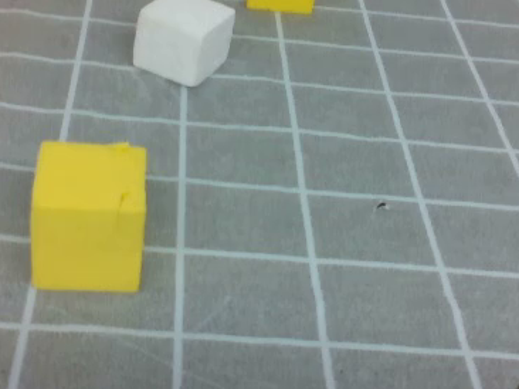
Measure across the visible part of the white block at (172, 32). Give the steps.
Actual size ≈ 4.5 cm
Endpoints: (137, 19), (227, 53)
Size in the image = √((227 − 137)² + (53 − 19)²) = 96 px
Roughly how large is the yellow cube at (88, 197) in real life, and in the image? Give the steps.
Actual size ≈ 4.7 cm
Endpoints: (86, 289), (90, 144)
Size in the image = √((90 − 86)² + (289 − 144)²) = 145 px
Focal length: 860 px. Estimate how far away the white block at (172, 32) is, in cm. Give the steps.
Distance = focal length × actual size / size in the image = 860 × 4.5 / 96 = 40.3 cm
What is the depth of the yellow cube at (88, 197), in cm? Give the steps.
Distance = focal length × actual size / size in the image = 860 × 4.7 / 145 = 27.9 cm
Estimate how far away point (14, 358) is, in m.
0.26
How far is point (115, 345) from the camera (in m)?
0.27
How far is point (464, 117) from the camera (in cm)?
39.7
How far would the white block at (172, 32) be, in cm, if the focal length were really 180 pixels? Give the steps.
Distance = focal length × actual size / size in the image = 180 × 4.5 / 96 = 8.4 cm
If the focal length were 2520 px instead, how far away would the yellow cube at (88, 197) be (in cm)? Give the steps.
Distance = focal length × actual size / size in the image = 2520 × 4.7 / 145 = 81.7 cm
